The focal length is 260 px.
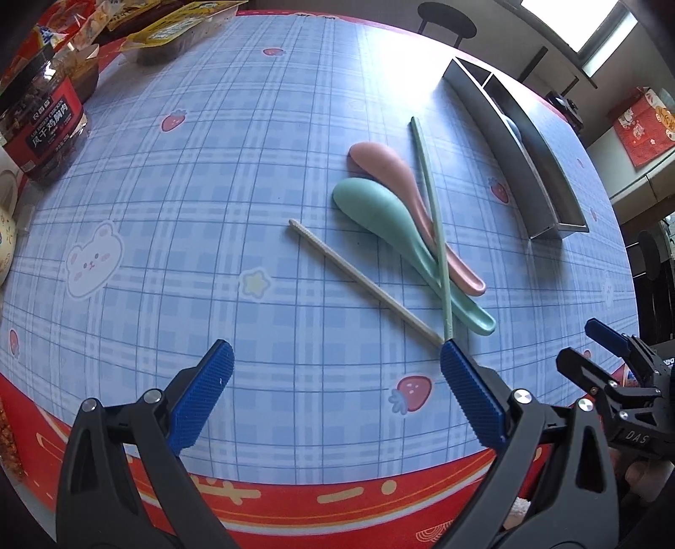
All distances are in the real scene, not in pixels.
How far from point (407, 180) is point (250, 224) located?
113 mm

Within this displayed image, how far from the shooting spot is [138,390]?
0.11 meters

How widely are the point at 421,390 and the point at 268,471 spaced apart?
0.356ft

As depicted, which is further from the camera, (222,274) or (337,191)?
(337,191)

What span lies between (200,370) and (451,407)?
0.16 meters

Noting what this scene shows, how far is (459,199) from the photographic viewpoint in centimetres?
20.2

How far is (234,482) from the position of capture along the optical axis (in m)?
0.11

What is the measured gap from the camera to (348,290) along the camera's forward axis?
160mm

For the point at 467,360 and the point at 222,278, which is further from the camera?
the point at 222,278

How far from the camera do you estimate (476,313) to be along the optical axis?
0.524 ft

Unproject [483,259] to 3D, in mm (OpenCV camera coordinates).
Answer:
(119, -9, 188)

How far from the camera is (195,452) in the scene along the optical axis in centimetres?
11.1

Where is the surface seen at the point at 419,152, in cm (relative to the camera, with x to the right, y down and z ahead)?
(7.4, -10.5, 20.7)

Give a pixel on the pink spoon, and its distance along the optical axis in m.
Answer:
(396,178), 0.172 m

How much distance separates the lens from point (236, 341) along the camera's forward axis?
0.451 feet

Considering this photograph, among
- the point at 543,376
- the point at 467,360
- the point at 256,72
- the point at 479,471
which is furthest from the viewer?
the point at 256,72

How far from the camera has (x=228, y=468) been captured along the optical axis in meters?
0.11

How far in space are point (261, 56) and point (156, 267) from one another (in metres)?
0.27
